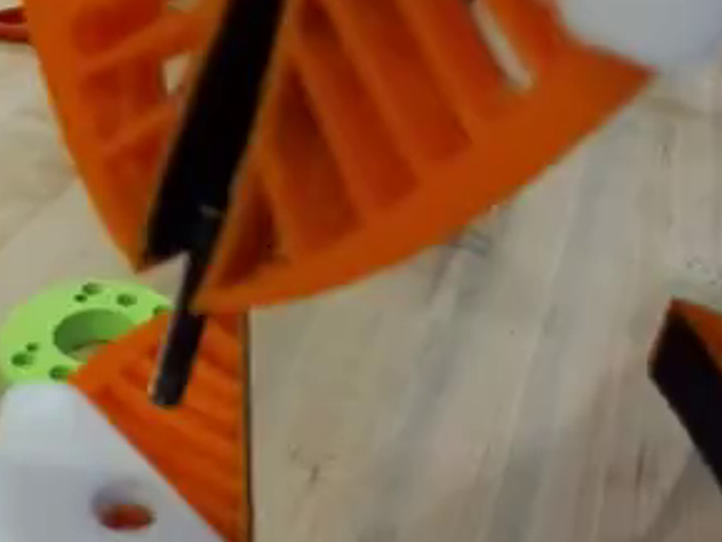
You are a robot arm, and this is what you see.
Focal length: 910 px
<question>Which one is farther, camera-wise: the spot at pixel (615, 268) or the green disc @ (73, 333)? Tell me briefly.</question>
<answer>I think the spot at pixel (615, 268).</answer>
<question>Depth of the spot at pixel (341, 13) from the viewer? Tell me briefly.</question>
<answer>Depth: 11.0 cm.</answer>
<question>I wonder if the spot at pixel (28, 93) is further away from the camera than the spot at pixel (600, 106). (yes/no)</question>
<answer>Yes</answer>
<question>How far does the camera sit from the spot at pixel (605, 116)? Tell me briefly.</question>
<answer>It's 10.4 cm away.</answer>
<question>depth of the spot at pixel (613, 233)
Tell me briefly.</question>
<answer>I'd say 56.6 cm.</answer>
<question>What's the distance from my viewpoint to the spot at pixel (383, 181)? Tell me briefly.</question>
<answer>Estimated at 11.5 cm.</answer>
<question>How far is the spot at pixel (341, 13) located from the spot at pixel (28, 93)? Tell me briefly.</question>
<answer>roughly 58.3 cm</answer>
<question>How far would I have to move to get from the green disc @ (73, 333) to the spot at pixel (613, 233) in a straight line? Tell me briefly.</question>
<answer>My estimate is 32.6 cm.</answer>
